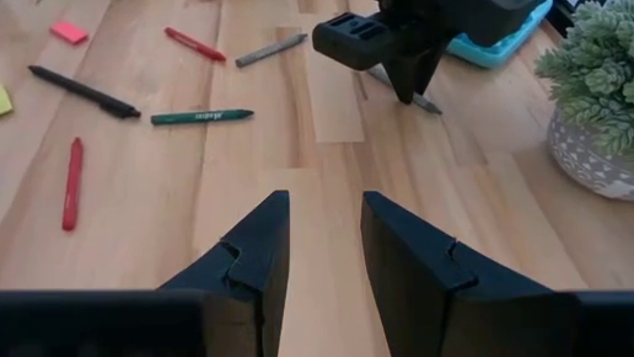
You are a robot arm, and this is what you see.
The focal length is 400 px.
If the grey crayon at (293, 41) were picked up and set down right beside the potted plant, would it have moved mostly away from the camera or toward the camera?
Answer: Toward the camera.
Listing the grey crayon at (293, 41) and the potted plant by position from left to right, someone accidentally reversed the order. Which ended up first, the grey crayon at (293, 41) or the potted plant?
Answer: The potted plant.
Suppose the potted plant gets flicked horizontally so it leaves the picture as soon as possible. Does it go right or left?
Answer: Right.
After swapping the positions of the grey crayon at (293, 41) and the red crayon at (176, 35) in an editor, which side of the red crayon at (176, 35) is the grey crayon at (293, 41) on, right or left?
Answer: Left.
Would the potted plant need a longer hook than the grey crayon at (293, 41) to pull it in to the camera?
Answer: No.
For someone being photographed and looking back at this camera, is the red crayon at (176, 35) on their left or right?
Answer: Right.
